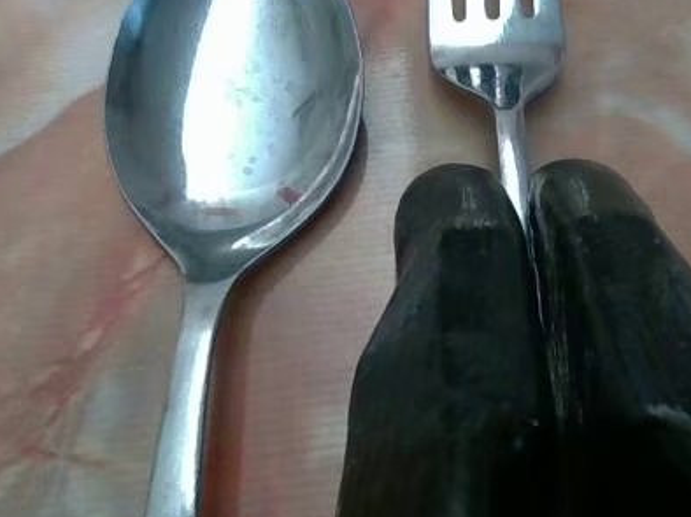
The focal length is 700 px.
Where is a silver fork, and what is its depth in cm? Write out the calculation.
Location: (505, 56)
Endpoints: (428, 25), (562, 25)
Size in the image = 562 - 428 = 134 px
Physical size ≈ 2.5 cm
Depth = focal length * physical size / size in the image = 700 * 2.5 / 134 = 13.1 cm
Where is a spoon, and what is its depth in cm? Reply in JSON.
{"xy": [235, 65], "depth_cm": 10.7}
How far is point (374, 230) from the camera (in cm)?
10.7
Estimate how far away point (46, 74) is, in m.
0.126
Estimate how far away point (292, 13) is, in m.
0.111
